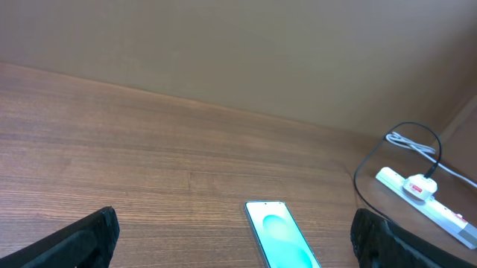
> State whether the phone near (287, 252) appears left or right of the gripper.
Right
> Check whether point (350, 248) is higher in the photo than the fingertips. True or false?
False
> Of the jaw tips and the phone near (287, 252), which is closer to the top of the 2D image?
The jaw tips
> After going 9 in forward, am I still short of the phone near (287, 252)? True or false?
False
